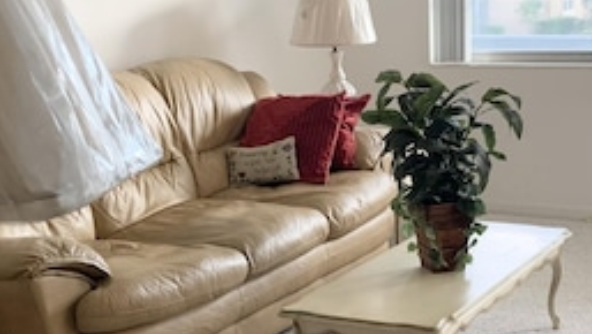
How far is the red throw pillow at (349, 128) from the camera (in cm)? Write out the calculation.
Opposite edges: (357, 95), (340, 171)
Real span ~ 33.1 cm
Apparent span = sqrt((357 - 340)**2 + (171 - 95)**2) = 78 px
Focal length ~ 1070 px
Depth = focal length * real span / apparent span = 1070 * 33.1 / 78 = 454.1 cm
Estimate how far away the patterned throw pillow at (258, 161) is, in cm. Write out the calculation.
Opposite edges: (226, 169), (297, 158)
Real span ~ 29.2 cm
Apparent span = sqrt((297 - 226)**2 + (169 - 158)**2) = 72 px
Depth = focal length * real span / apparent span = 1070 * 29.2 / 72 = 433.9 cm
